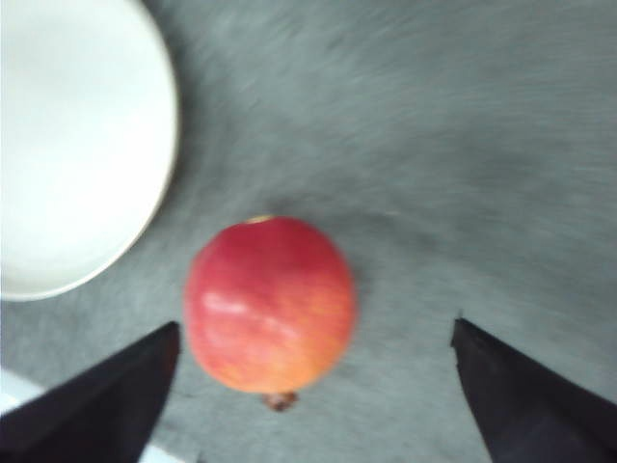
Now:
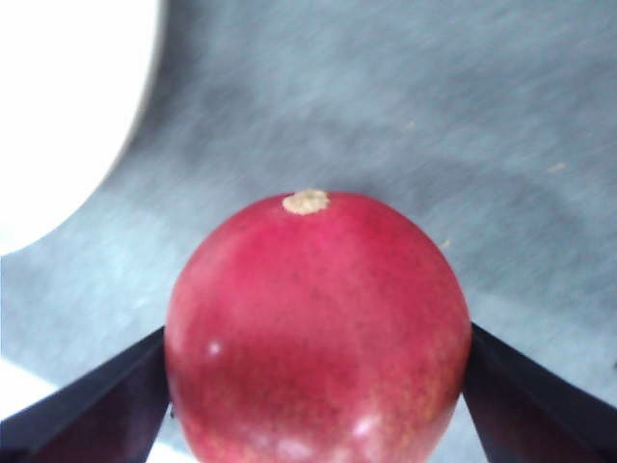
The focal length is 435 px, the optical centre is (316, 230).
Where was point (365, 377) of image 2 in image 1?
[263, 286]
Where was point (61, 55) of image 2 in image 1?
[117, 176]
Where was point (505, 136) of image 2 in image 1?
[361, 199]
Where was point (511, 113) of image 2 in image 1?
[362, 187]
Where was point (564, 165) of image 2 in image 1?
[395, 212]
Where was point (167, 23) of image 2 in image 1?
[178, 156]
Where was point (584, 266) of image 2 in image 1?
[418, 270]
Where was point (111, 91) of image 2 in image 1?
[145, 192]
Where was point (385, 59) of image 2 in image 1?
[294, 165]
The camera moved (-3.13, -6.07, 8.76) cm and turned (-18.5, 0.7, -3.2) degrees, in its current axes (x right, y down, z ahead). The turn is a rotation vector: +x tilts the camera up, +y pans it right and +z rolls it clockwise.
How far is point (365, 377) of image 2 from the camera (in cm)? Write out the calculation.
Match in image 1: (263, 286)
Lens distortion: small
Corrected for the turn = (263, 286) rotated by (18.5, -0.7, 3.2) degrees = (258, 141)
Disparity in y = 141 - 377 = -236 px
Pixels from centre = 141 - 230 = -89 px
Depth = (focal length · move down - pixels from centre · move ahead) / disparity = (435 · (-6.07) - (-89) · 8.76) / (-236) = (-2640.45 - (-779.64)) / (-236) = -1860.81 / (-236) = 7.9 cm
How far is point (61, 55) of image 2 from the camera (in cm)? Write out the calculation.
Match in image 1: (117, 176)
Lens distortion: small
Corrected for the turn = (117, 176) rotated by (18.5, -0.7, 3.2) degrees = (97, 8)
Disparity in y = 8 - 55 = -47 px
Pixels from centre = 8 - 230 = -222 px
Depth = (focal length · move down - pixels from centre · move ahead) / disparity = (435 · (-6.07) - (-222) · 8.76) / (-47) = (-2640.45 - (-1944.72)) / (-47) = -695.73 / (-47) = 14.8 cm
